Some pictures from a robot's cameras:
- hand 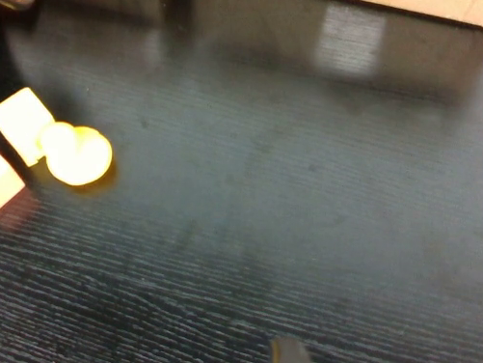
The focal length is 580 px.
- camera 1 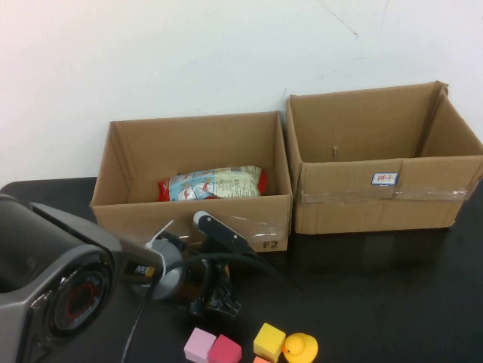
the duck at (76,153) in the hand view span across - 5.1 centimetres
